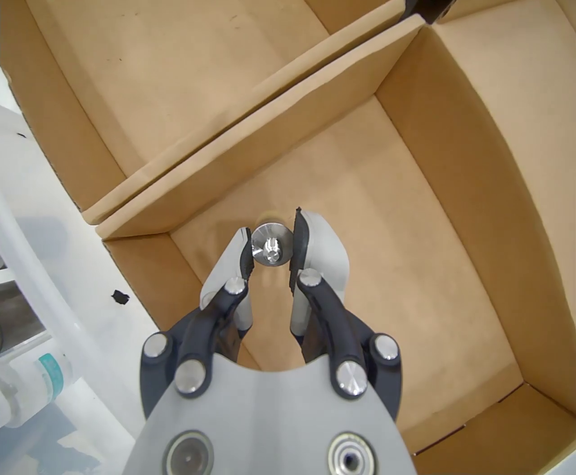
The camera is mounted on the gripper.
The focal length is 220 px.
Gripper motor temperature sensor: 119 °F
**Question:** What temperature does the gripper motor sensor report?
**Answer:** 119 °F

**Question:** How far from the surface at x=102, y=228 is the point near x=251, y=132 (cm)? Tell me briefly.
**Answer:** That's roughly 9.5 centimeters.

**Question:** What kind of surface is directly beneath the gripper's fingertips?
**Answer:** The fingertips are above the plain brown floor of an open cardboard box.

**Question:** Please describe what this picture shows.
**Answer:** A two-fingered gripper holds a small, round, shiny metal object over an open cardboard box, with another cardboard box beside it and some clear plastic items at the left edge.

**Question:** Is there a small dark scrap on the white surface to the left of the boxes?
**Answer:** Yes, there is.

**Question:** depth from camera for the point near x=251, y=132
I need it in cm. Tell me briefly.
**Answer:** Estimated at 10.8 centimeters.

